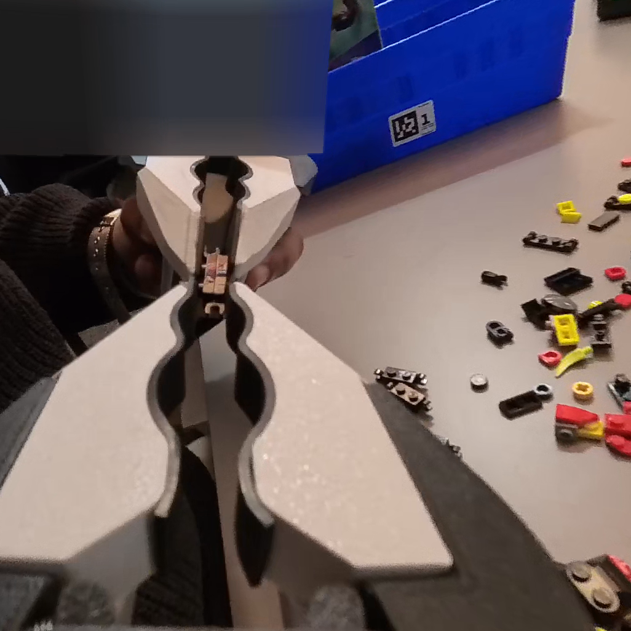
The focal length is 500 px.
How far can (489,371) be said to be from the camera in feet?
0.905

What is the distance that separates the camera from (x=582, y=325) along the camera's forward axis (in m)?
0.285

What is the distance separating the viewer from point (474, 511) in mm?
76

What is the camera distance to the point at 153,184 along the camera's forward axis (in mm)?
175

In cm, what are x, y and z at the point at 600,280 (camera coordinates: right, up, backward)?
(14.7, 1.9, -30.9)

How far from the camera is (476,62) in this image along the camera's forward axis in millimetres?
469

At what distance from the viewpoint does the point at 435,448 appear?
0.086 metres

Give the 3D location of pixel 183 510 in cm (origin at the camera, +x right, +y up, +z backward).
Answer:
(-6.8, -9.7, -23.5)

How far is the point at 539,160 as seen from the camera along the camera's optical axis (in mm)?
435

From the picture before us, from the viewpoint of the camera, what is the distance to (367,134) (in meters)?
0.486

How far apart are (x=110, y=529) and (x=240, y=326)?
6.2 cm

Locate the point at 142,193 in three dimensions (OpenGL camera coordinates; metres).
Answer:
(-0.066, 0.046, -0.177)

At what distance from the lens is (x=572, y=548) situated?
0.660 ft
